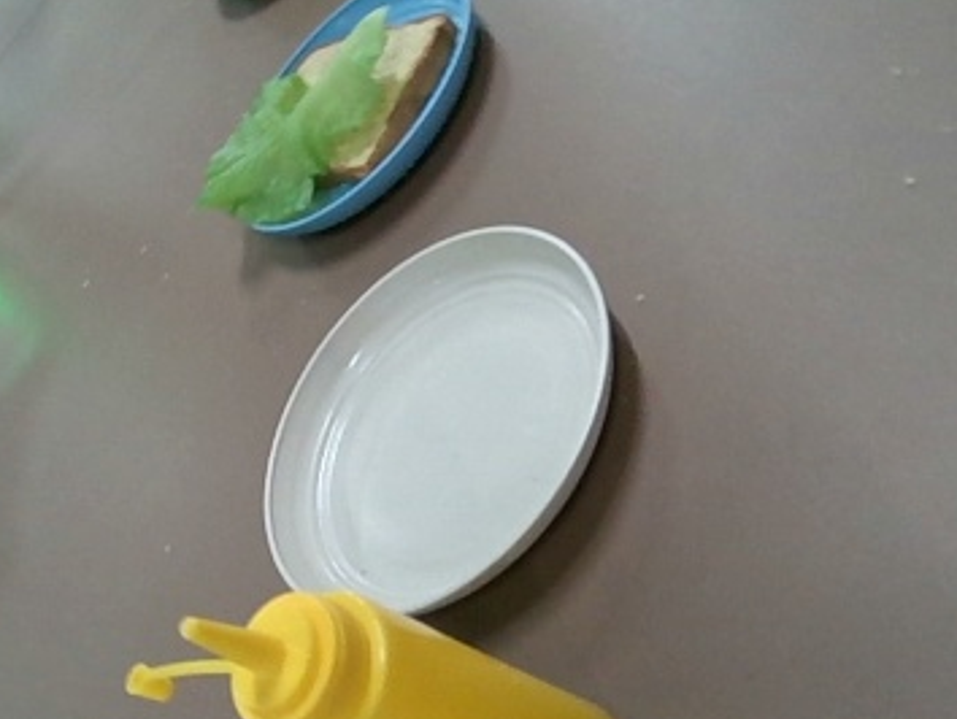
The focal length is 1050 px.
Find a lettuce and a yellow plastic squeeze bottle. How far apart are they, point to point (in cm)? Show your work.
Lettuce: pixel (263, 177), depth: about 64.4 cm
Yellow plastic squeeze bottle: pixel (358, 690), depth: about 26.5 cm
Offset in the image plane: about 26.6 cm
Depth offset = 64.4 - 26.5 = 37.9 cm
Straight-line distance = sqrt(offset in the image plane^2 + depth offset^2) = sqrt(26.6^2 + 37.9^2) = 46.3 cm
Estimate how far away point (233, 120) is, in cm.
79.8
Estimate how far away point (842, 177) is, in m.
0.411
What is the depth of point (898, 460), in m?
0.347
